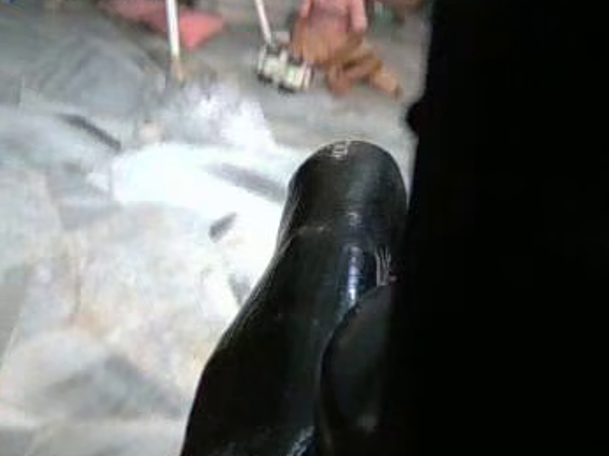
- How far away from the viewer does the point at (90, 316) sit in centimetres? Answer in a sentence.
- The point at (90, 316) lies at roughly 129.7 centimeters from the camera.
- How far away from the viewer does the point at (212, 389) sit in centimetres? Answer in a sentence.
- The point at (212, 389) lies at roughly 8.0 centimeters from the camera.
- How far away from the viewer does the point at (53, 412) sit in centimetres? Answer in a sentence.
- The point at (53, 412) lies at roughly 111.6 centimeters from the camera.
- How far away from the viewer does the point at (370, 240) sit in centimetres? Answer in a sentence.
- The point at (370, 240) lies at roughly 8.6 centimeters from the camera.
- How far away from the viewer does the point at (6, 368) sit in centimetres? Answer in a sentence.
- The point at (6, 368) lies at roughly 116.4 centimeters from the camera.
- How far away from the viewer does the point at (352, 446) sit in centimetres? Answer in a sentence.
- The point at (352, 446) lies at roughly 6.3 centimeters from the camera.
- So how far away from us is the point at (90, 266) in this picture in centimetres? Answer in a sentence.
- In camera coordinates, the point at (90, 266) has a depth of 140.8 centimeters.
- How far would I have to move to get from the point at (352, 446) to the point at (212, 389) in a straight line in centimetres? Answer in a sentence.
- The direct distance between the point at (352, 446) and the point at (212, 389) works out to 2.2 centimeters.
